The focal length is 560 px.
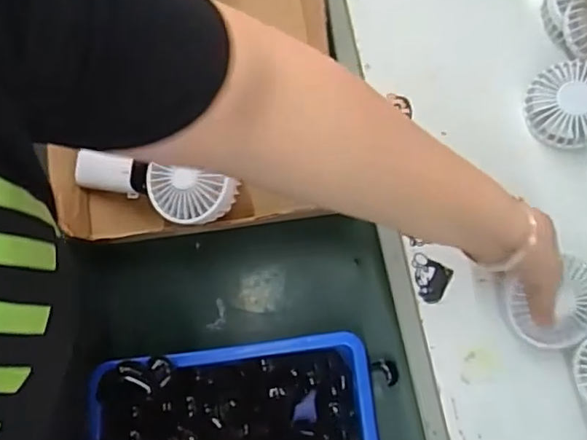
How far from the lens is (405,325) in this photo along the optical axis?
579 mm

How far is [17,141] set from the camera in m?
0.22

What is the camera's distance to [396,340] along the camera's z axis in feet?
1.92

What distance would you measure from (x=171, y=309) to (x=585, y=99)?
45.6cm

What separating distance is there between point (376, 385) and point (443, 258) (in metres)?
0.14

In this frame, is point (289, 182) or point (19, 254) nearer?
point (19, 254)

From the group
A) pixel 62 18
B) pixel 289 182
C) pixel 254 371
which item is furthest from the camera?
pixel 254 371

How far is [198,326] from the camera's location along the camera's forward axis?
0.58 m

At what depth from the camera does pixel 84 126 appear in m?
0.26

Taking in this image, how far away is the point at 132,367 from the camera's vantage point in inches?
19.95

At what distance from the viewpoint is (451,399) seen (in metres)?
0.54

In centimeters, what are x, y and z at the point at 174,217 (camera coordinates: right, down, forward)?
(-11.3, -0.3, 53.8)

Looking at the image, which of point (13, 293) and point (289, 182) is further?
point (289, 182)

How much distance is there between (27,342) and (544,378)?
1.485ft

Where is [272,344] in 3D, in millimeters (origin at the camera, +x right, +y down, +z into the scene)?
(-19, 112, 526)

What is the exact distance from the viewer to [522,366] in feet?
1.76

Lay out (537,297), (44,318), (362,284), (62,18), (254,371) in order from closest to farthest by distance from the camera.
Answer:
(62,18), (44,318), (537,297), (254,371), (362,284)

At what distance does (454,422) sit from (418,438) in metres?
0.05

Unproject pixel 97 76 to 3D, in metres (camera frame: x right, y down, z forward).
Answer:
(-0.088, -0.064, 0.247)

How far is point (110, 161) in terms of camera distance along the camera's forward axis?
0.55 m

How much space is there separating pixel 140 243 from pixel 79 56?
35.5cm

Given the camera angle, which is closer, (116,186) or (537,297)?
(537,297)

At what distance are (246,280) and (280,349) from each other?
3.60 inches
